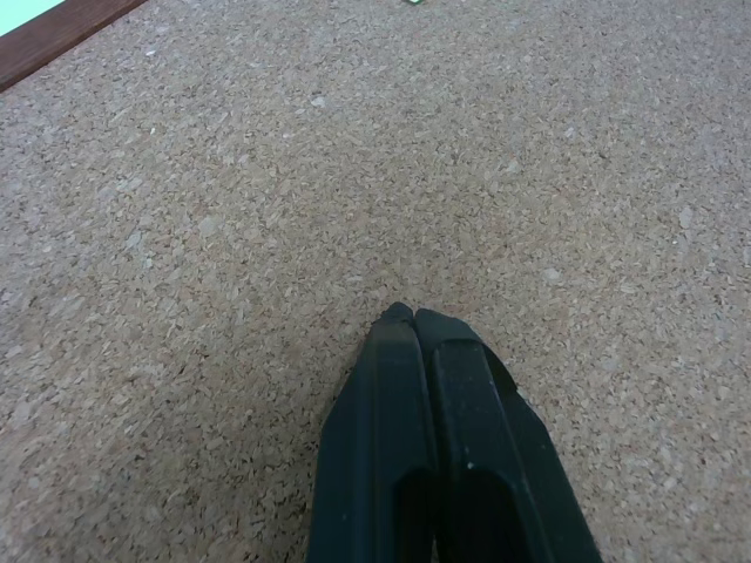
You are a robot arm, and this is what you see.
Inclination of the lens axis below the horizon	62 deg
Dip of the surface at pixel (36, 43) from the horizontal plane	1 deg
